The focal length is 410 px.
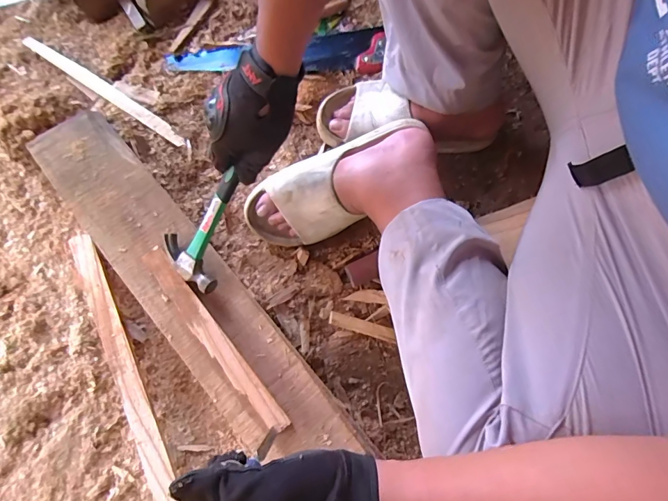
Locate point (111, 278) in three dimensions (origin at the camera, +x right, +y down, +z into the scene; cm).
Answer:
(-34.3, 4.4, 62.8)

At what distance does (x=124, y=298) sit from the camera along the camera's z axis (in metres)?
0.627

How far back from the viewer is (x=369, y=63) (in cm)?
68.1

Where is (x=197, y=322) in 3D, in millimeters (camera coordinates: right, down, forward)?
(-181, 96, 541)

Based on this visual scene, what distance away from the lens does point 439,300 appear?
39.9cm

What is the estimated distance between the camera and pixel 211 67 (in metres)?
0.702

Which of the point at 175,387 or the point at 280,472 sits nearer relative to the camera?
the point at 280,472

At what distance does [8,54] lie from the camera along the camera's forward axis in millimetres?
704

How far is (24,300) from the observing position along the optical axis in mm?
633

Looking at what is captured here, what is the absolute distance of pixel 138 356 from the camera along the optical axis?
0.614 metres

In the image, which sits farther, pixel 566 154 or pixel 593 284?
pixel 566 154

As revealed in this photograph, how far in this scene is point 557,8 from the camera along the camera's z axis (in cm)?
35.6

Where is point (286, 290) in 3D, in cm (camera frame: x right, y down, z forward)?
(-7.1, 6.0, 60.5)

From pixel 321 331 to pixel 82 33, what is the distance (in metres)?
0.672

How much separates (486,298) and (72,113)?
2.280 feet

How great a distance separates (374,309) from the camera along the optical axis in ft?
1.969

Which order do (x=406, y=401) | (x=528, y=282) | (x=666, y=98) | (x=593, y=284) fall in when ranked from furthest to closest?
(x=406, y=401) → (x=528, y=282) → (x=593, y=284) → (x=666, y=98)

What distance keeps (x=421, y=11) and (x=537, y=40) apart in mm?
160

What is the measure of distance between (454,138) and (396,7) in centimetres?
21.0

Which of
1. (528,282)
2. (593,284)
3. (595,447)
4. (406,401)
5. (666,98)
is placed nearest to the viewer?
(666,98)

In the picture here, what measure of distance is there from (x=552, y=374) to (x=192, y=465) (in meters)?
0.491

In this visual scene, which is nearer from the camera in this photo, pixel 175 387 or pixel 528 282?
pixel 528 282

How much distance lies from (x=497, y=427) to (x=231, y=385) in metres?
0.332
